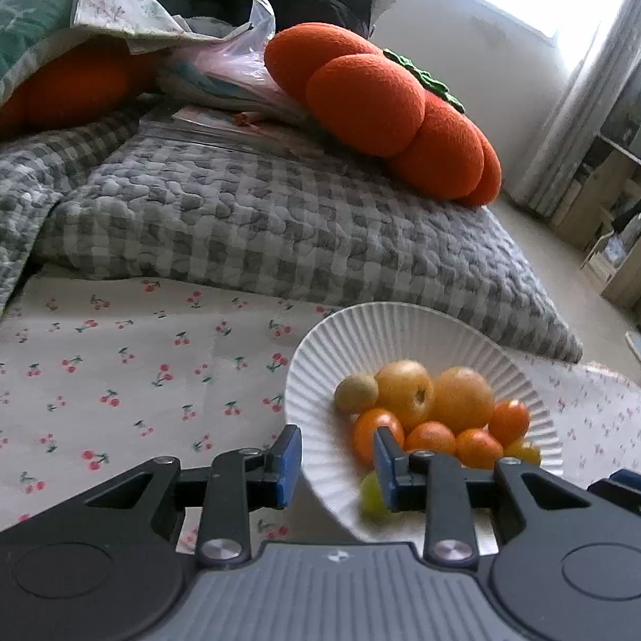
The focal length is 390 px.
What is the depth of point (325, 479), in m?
0.20
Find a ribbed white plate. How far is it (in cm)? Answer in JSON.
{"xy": [359, 338], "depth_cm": 29.2}
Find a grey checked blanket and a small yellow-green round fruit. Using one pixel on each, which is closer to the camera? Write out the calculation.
Grey checked blanket: at (120, 205), depth ~ 27.5 cm
Small yellow-green round fruit: at (356, 395), depth ~ 24.2 cm
Depths: 24.2 < 27.5
Answer: small yellow-green round fruit
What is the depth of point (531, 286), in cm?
41.1
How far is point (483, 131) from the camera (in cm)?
197.6
